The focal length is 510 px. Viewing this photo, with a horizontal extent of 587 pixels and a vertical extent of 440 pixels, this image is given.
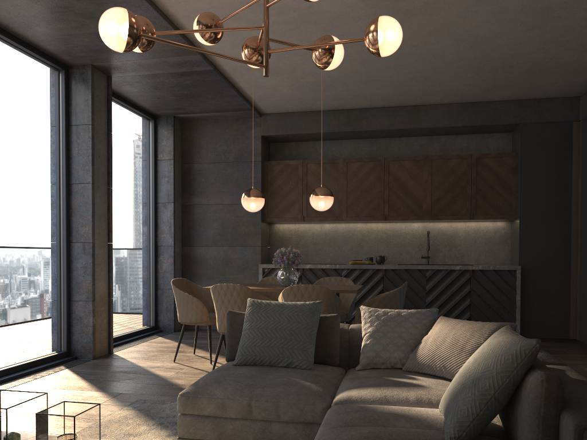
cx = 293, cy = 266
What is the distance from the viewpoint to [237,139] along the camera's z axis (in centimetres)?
716

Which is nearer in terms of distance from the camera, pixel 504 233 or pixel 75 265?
pixel 75 265

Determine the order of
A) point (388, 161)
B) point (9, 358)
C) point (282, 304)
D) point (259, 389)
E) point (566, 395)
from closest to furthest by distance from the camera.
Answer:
point (566, 395) < point (259, 389) < point (282, 304) < point (9, 358) < point (388, 161)

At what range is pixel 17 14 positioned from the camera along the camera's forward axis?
160 inches

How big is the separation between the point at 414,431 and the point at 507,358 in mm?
462

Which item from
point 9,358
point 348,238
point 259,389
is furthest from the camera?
point 348,238

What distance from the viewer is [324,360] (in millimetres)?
3324

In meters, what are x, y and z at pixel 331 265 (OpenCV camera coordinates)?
(0.51, -0.01, 6.81)

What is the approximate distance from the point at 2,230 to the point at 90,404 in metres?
3.21

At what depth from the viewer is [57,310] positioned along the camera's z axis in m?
5.08

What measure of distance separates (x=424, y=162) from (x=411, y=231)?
0.99 meters

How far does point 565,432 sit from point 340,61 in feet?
7.38

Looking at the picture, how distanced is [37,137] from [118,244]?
1715 mm

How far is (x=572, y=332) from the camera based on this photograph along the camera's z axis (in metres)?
6.31

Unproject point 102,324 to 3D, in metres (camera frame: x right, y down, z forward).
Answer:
(-2.04, 0.62, 5.40)

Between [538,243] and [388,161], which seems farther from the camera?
[388,161]

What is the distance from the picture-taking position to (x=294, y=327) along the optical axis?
3204mm

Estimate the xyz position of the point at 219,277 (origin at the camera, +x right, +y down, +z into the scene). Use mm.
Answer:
(-1064, 152, 7253)

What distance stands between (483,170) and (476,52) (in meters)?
2.03

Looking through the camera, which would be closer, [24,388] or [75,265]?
[24,388]

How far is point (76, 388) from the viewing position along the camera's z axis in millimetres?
4088

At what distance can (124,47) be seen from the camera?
2313mm

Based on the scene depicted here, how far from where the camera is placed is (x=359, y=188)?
6.97 meters
